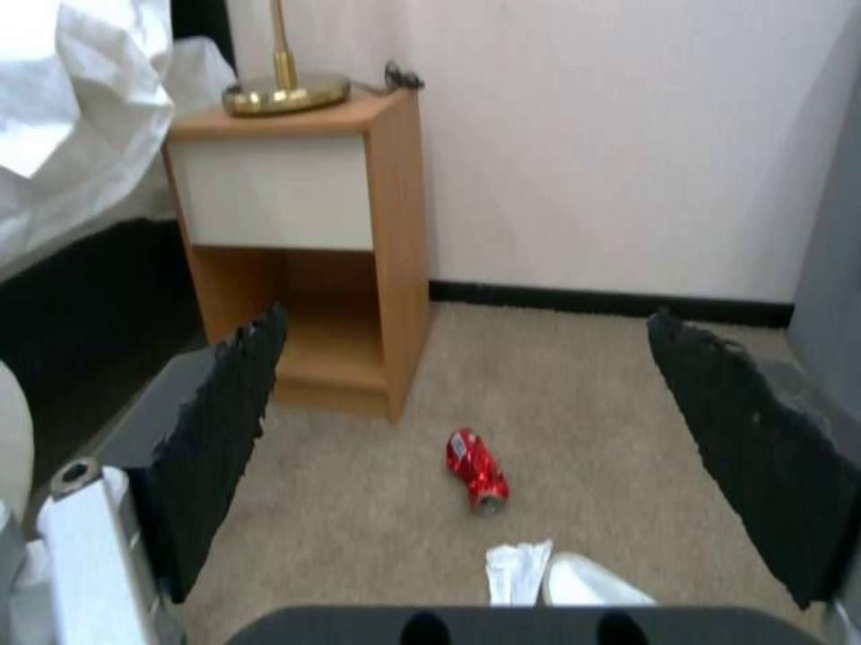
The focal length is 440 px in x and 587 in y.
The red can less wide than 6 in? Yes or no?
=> Yes
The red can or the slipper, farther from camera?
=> red can
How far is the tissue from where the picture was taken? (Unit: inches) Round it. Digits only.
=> 24
